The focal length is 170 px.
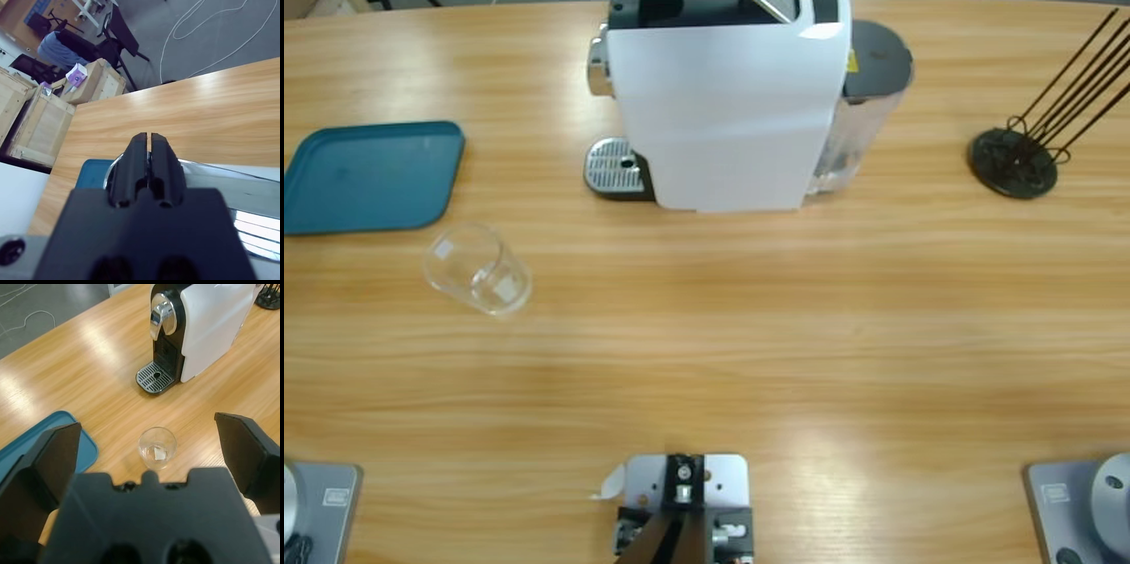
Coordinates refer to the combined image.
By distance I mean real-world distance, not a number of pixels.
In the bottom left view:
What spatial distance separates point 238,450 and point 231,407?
38.0 cm

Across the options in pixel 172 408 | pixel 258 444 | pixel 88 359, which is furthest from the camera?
pixel 88 359

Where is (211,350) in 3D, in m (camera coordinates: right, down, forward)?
(0.171, -0.175, 0.415)

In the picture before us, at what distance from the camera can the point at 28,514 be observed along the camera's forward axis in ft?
0.230

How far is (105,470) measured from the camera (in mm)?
382

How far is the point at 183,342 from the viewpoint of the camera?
33.0cm

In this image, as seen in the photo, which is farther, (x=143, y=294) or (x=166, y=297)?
(x=143, y=294)

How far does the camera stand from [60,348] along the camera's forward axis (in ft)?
1.773

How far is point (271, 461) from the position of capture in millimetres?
68

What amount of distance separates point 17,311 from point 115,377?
2.063 meters

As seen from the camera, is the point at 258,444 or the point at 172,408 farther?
the point at 172,408

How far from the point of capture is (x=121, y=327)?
55.8 cm

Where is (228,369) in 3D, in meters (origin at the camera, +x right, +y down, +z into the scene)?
(0.239, -0.149, 0.468)

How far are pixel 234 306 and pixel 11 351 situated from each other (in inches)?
74.75

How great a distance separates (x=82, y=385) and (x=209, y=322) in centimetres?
33.5

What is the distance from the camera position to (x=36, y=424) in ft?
1.396

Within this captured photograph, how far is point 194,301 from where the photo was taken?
0.905 ft
